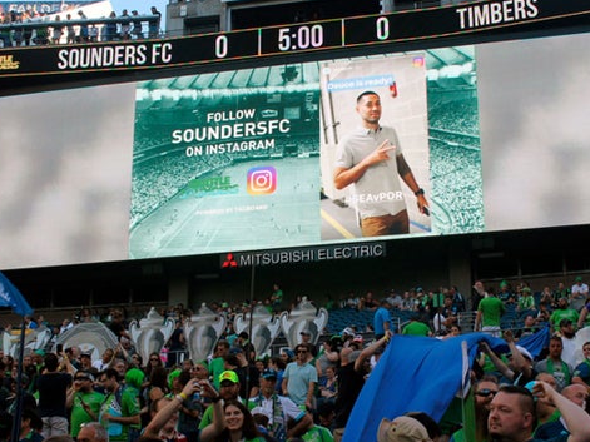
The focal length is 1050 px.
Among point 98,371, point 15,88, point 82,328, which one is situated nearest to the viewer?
point 98,371

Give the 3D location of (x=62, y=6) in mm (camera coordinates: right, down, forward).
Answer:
(-16231, -14933, 73723)

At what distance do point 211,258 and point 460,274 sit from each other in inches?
289

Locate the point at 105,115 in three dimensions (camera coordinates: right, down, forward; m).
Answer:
(-5.87, -3.26, 32.73)

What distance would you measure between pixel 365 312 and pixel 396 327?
9.27 ft

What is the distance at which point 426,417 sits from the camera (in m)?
5.94

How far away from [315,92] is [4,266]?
10879mm

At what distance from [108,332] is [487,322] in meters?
8.00

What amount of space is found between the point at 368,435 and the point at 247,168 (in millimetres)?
22628

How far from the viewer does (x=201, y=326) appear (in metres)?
24.2

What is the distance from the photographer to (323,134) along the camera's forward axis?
3005cm

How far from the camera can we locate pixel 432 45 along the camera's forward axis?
98.7ft

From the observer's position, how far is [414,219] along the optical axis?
28.7 meters

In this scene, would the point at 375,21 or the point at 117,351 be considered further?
the point at 375,21

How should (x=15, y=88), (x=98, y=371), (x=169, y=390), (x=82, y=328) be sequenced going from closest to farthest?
(x=169, y=390) → (x=98, y=371) → (x=82, y=328) → (x=15, y=88)

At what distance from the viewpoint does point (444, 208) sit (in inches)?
1123

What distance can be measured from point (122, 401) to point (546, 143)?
64.9ft

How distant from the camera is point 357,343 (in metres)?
14.2

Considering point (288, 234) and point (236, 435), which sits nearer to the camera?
point (236, 435)

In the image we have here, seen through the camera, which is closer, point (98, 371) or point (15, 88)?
point (98, 371)

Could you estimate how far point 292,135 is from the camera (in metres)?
30.4

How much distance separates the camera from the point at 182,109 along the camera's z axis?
31.8 metres

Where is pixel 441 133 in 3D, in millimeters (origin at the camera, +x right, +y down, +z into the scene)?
(4076, -2439, 28996)
